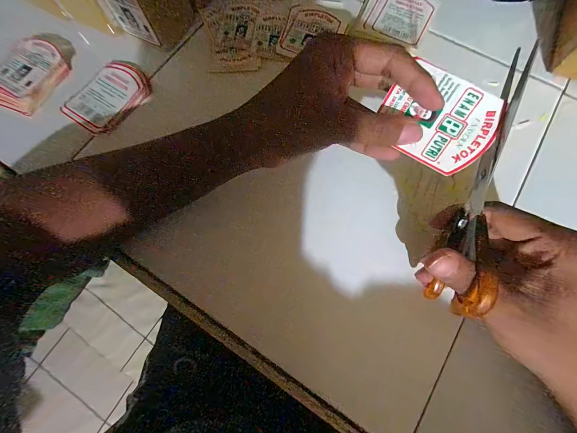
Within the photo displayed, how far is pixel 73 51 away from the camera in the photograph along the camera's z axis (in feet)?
1.012

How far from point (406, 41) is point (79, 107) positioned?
0.359 m

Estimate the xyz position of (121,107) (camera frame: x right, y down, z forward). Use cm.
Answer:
(-17.6, -11.5, 27.2)

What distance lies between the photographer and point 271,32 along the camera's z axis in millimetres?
306

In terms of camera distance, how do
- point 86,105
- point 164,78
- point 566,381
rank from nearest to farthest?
point 566,381
point 86,105
point 164,78

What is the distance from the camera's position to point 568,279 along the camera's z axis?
0.476 feet

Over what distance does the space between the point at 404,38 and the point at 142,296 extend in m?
1.097

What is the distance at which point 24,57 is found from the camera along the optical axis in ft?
0.873

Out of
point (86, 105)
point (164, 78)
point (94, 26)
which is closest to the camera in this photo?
point (86, 105)

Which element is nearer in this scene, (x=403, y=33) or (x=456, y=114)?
(x=456, y=114)

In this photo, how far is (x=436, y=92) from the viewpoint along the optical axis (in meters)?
0.160

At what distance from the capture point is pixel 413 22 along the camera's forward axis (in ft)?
0.957

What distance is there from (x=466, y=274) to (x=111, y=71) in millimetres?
375

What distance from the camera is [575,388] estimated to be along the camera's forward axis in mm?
152

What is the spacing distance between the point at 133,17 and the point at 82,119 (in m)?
0.118

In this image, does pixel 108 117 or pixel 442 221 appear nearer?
pixel 442 221

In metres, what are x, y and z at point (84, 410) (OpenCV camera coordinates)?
(-0.710, 0.677, 0.904)

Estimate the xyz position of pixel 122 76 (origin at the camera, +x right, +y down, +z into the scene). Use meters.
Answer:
(-0.178, -0.151, 0.278)

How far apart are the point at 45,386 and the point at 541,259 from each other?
1.260 m

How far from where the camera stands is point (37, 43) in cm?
27.6

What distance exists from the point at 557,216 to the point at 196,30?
24.12 inches

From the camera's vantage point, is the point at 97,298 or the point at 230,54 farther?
the point at 97,298

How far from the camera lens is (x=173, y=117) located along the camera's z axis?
0.976ft
